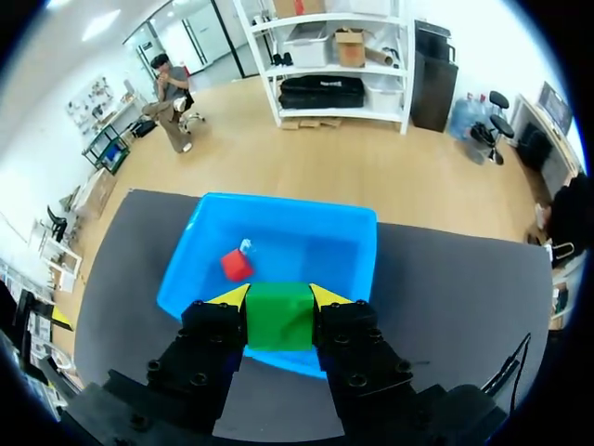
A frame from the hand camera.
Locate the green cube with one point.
(279, 318)

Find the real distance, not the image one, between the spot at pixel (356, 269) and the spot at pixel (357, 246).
They're about 1.2 inches apart.

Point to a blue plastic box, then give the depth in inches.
(277, 201), 8.8 inches

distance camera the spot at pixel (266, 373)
Maybe 7.3 inches.

